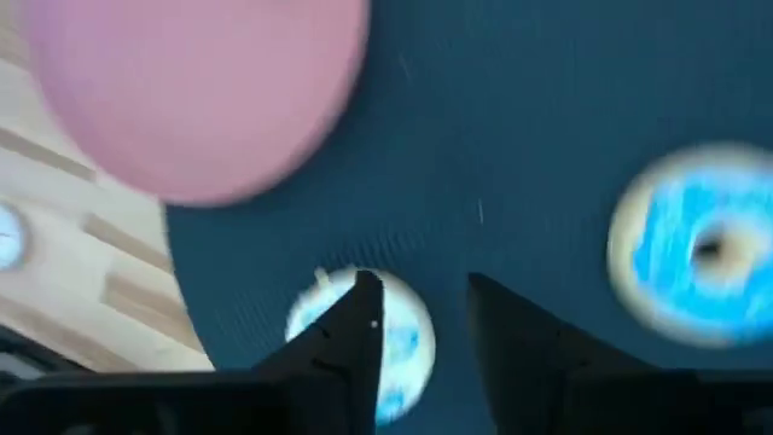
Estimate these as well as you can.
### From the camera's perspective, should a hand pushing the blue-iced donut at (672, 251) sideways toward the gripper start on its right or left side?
right

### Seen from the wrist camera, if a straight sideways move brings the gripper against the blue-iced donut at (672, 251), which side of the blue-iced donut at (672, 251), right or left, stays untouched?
right

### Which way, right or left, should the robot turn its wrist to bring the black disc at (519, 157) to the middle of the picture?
right

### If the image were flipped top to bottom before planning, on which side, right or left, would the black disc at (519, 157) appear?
right

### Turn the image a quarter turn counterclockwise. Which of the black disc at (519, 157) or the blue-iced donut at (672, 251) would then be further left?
the black disc

